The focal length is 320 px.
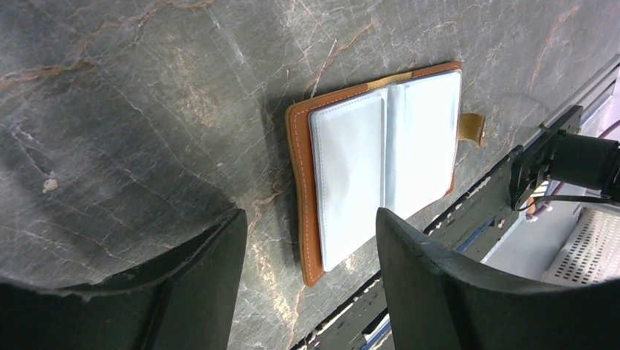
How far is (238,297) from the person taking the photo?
0.549ft

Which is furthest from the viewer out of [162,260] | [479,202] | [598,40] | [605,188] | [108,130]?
[598,40]

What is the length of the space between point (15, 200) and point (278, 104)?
100mm

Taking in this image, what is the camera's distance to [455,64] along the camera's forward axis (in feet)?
0.730

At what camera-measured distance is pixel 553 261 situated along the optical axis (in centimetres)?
63.8

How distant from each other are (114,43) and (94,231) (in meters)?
0.066

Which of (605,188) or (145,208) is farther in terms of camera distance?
(605,188)

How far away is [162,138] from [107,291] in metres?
0.075

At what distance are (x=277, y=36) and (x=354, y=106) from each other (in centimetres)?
5.1

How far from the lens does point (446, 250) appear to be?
0.309 feet

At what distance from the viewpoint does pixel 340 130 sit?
0.525 ft

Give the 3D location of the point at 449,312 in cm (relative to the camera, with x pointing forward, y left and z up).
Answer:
(6.8, -3.0, -3.0)

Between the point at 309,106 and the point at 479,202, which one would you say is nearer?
the point at 309,106

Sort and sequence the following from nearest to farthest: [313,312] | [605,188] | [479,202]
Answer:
[313,312] < [479,202] < [605,188]

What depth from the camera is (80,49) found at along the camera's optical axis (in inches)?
3.91

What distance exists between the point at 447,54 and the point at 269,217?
6.61 inches

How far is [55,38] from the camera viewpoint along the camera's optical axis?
3.76 inches

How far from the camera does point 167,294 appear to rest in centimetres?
6.9

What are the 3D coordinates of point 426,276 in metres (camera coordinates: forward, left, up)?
(0.082, -0.030, -0.026)

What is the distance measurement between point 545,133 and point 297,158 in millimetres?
397

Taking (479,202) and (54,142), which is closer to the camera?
(54,142)

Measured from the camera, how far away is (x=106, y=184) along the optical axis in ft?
0.376

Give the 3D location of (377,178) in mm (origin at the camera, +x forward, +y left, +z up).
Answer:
(193, -41, -2)
